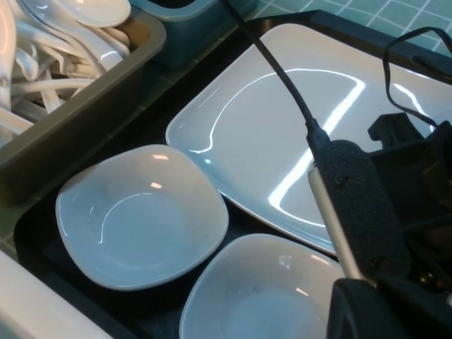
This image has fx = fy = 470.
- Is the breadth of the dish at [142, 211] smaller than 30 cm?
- yes
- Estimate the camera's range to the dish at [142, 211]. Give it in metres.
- 0.399 m
